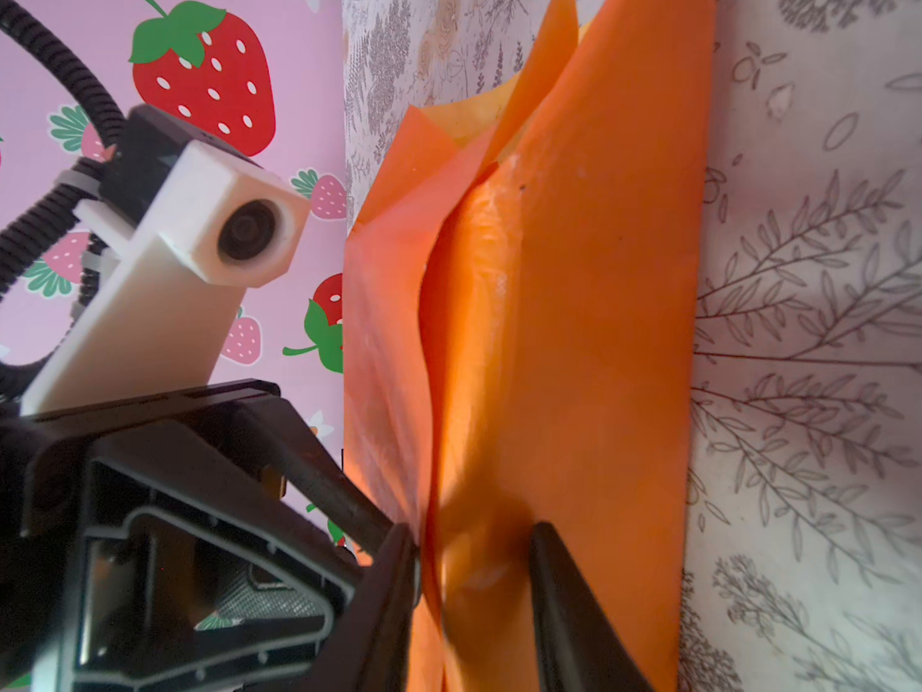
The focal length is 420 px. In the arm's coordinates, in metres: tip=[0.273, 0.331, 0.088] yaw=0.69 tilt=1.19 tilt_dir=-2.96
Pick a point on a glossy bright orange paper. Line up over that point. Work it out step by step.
Glossy bright orange paper: at (523, 263)
Spot straight below the gripper: (592, 516)
Gap right in the picture ≈ 0.014 m (measured in the arm's xy plane; from this camera angle, the point appears left of the landing spot)
Gap up in the picture ≈ 0.060 m
Picture right, in the arm's axes = (cos(yaw), sin(yaw)) = (cos(0.69), sin(0.69)) = (0.771, 0.637)
Picture up, in the arm's axes = (-sin(yaw), cos(yaw)) = (-0.637, 0.771)
Move = gap right × picture right + gap up × picture up = 0.014 × (0.771, 0.637) + 0.060 × (-0.637, 0.771) = (-0.027, 0.055) m
Target = tip + move = (0.273, 0.331) + (-0.027, 0.055) = (0.246, 0.386) m
Distance to move = √((-0.027)² + 0.055²) = 0.061 m
Lined up before moving (within 0.02 m)? 0.061 ≥ 0.02, so no
